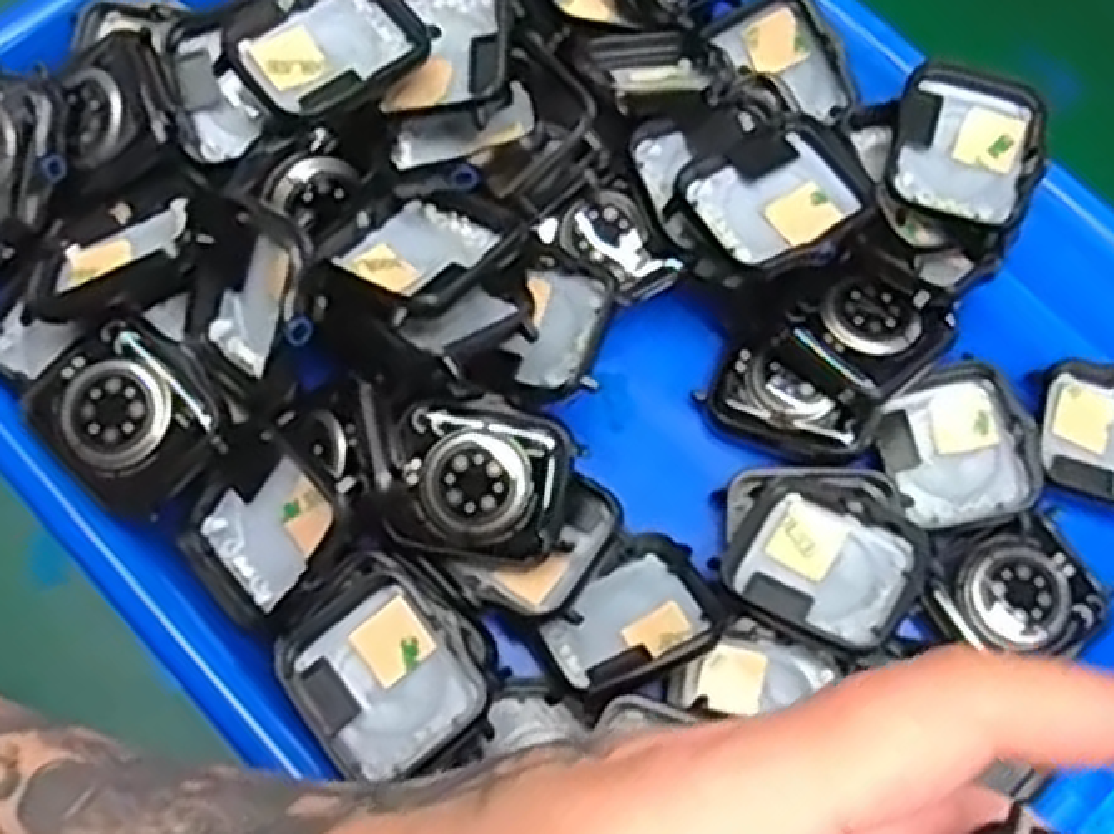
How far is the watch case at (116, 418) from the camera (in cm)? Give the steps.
Edges: (64, 352), (186, 488)
True size ~ 4.2 cm
Size in the image = sqrt((186 - 64)**2 + (488 - 352)**2) = 183 px
Focal length ~ 1230 px
Depth = focal length * true size / size in the image = 1230 * 4.2 / 183 = 28.2 cm
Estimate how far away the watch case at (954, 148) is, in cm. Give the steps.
Edges: (893, 129), (1043, 167)
True size ~ 4.0 cm
Size in the image = sqrt((1043 - 893)**2 + (167 - 129)**2) = 155 px
Depth = focal length * true size / size in the image = 1230 * 4.0 / 155 = 31.7 cm
